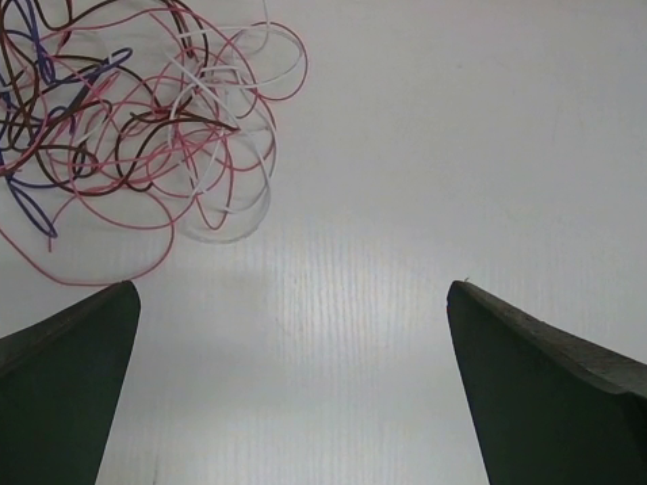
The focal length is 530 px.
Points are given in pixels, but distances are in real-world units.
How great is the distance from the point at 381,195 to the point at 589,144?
16.0 cm

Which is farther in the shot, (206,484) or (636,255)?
(636,255)

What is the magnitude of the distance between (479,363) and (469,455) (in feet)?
0.770

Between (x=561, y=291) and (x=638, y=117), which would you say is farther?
(x=638, y=117)

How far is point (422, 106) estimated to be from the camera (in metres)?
0.340

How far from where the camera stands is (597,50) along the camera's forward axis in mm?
381

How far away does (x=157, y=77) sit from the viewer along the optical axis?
0.971 ft

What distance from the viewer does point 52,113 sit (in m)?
0.267

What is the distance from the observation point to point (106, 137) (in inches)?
11.26

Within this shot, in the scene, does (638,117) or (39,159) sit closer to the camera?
(39,159)

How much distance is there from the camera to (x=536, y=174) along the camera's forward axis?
0.359 m

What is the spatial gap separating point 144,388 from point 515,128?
284 mm

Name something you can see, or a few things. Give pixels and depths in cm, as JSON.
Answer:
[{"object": "table", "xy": [429, 103], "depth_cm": 34.2}]

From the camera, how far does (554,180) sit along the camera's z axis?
363 millimetres

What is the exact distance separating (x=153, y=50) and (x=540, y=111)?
0.255 metres

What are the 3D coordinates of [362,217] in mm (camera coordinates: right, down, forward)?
(21, -15, 323)

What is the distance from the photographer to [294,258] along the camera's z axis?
1.016 ft

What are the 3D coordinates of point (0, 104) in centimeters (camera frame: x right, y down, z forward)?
(-17.6, -7.5, 27.2)
